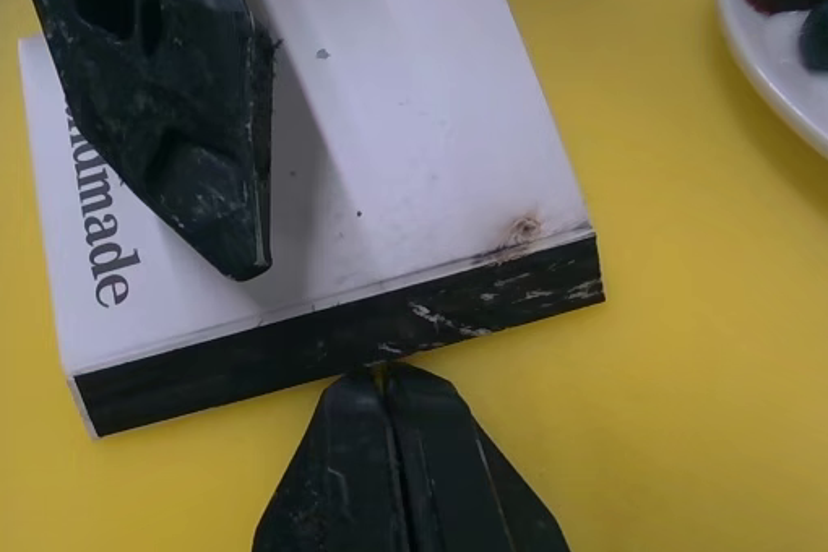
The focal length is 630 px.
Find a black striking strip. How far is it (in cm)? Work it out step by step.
Position in the image: (495, 297)
Edge pixels: (86, 408), (600, 268)
Apparent span = √((600 - 86)² + (408 - 268)²) = 533 px
True span ≈ 8.5 cm
Distance from the camera = focal length · true span / apparent span = 630 · 8.5 / 533 = 10.0 cm
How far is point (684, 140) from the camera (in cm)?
11.2
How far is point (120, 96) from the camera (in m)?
0.08
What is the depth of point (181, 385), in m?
0.10
